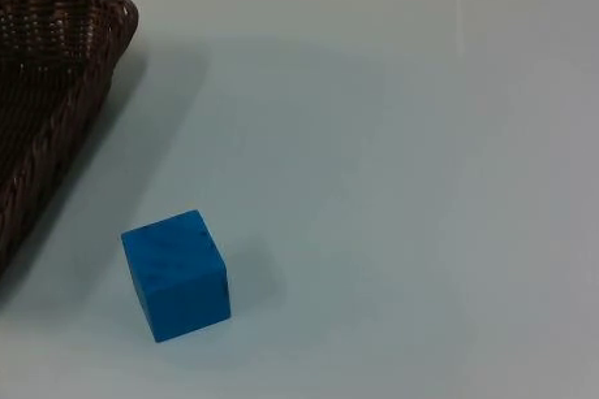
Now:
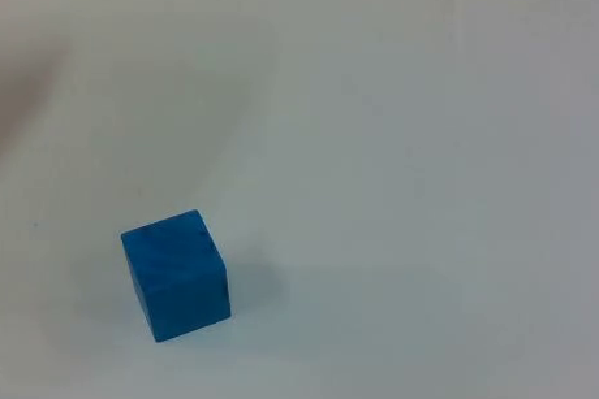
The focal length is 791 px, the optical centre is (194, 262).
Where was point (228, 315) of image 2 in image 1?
[228, 315]
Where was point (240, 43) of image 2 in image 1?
[241, 43]
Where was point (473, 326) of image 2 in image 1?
[473, 327]
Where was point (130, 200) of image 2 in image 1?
[131, 200]
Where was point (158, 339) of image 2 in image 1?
[158, 340]
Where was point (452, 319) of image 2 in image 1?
[452, 319]
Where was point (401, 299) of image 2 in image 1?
[401, 300]
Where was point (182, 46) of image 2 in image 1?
[183, 46]
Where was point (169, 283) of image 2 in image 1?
[169, 284]
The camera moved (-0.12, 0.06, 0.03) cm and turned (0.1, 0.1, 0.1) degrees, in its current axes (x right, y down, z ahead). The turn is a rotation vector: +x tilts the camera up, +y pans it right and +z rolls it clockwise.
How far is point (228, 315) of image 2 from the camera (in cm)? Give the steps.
Same point in image 1: (228, 315)
Lens distortion: small
Corrected for the turn = (228, 315) rotated by (-0.1, -0.1, -0.1) degrees = (227, 316)
Disparity in x = 227 − 228 = -1 px, too small to triangulate
Depth ≈ 48.1 cm
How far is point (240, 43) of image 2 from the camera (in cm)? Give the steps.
Same point in image 1: (241, 43)
Lens distortion: small
Corrected for the turn = (241, 43) rotated by (-0.1, -0.1, -0.1) degrees = (239, 44)
Disparity in x = 239 − 240 = -1 px, too small to triangulate
Depth ≈ 66.1 cm
